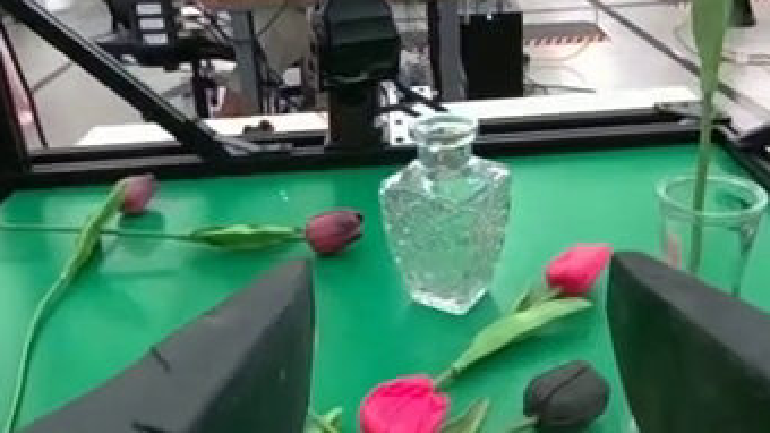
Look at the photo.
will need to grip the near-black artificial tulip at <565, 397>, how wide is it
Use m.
0.042 m
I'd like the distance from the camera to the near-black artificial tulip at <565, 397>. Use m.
0.375 m
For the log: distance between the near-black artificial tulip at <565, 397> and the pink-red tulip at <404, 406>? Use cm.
8.4 cm
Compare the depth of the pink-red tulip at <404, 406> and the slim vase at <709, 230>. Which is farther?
the pink-red tulip
